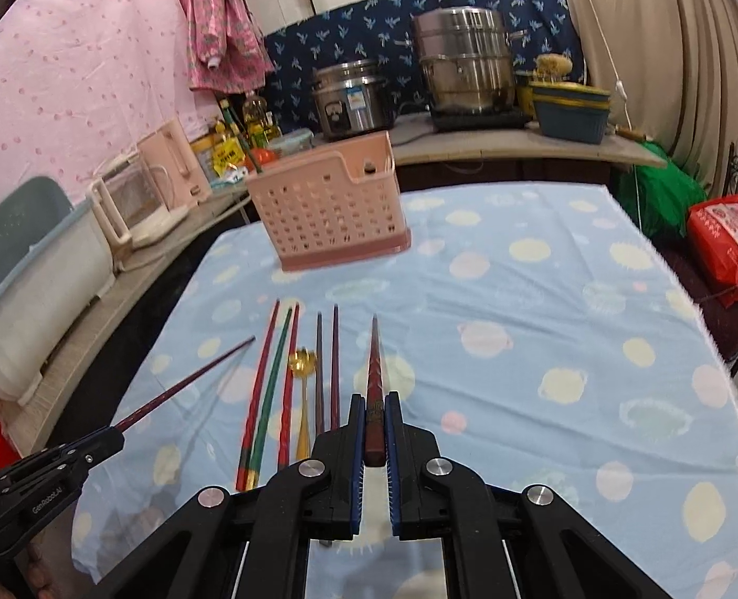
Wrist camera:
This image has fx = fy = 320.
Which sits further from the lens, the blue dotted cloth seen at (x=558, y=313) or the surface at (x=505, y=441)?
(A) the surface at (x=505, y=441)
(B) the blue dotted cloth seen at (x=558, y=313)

B

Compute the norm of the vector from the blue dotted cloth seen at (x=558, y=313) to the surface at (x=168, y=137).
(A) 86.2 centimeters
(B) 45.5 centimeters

A

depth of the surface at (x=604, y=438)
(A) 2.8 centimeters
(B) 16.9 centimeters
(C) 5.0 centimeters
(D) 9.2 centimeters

B

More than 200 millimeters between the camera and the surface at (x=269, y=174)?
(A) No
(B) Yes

B

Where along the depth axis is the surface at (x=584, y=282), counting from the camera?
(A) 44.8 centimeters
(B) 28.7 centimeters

B

